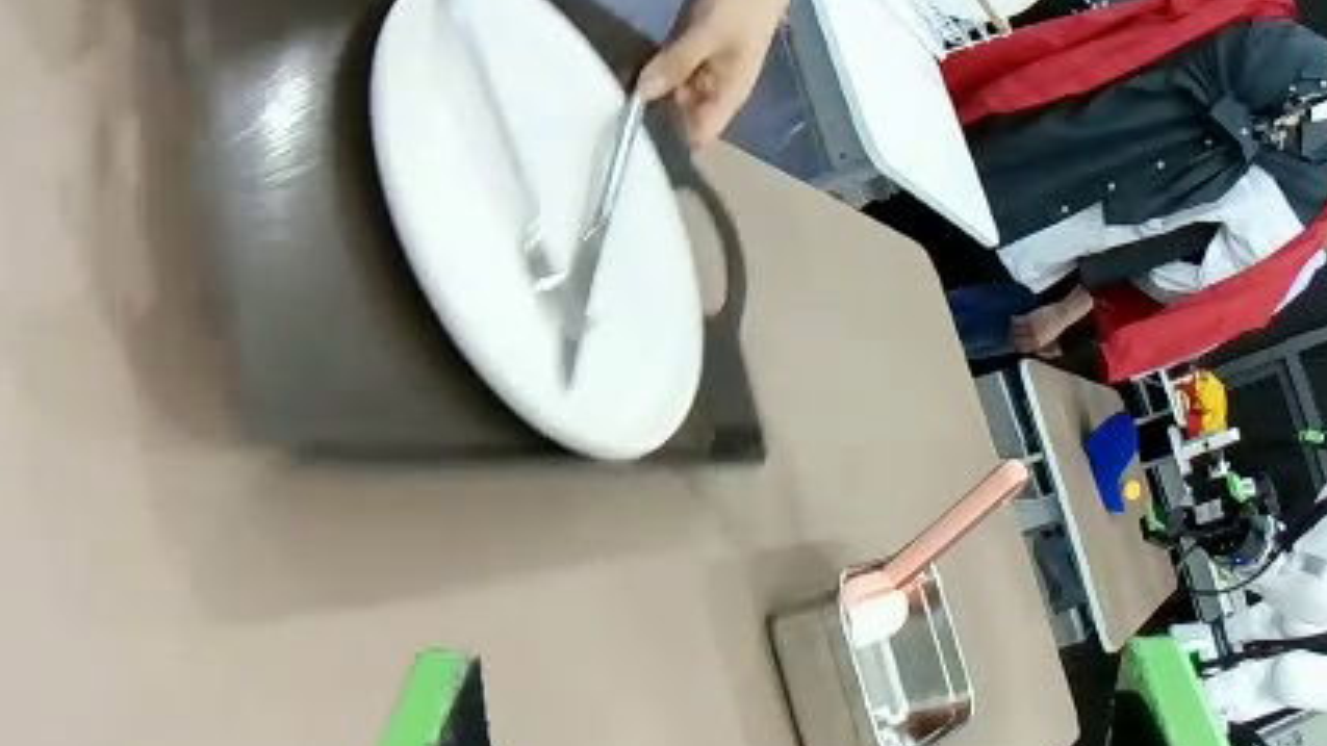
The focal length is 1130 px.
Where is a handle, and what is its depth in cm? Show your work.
Location: (1010, 479)
Edge pixels: (894, 577), (1024, 465)
Span in pixels = √((1024 - 894)² + (577 - 465)²) = 172 px
Real span ≈ 10.6 cm
Depth = focal length × real span / span in pixels = 1130 × 10.6 / 172 = 69.6 cm
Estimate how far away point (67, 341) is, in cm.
31.7
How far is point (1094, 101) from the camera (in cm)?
203.2
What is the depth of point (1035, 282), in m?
2.185
